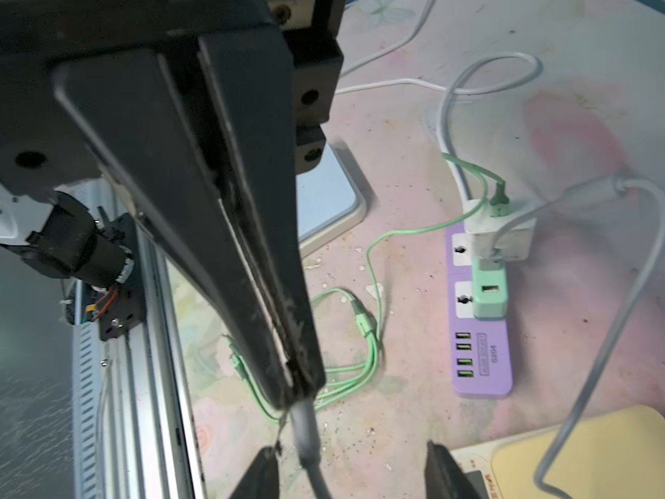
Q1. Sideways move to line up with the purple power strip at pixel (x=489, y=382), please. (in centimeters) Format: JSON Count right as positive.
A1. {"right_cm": 12.3}

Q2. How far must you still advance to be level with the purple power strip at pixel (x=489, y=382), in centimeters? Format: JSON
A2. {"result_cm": 16.3}

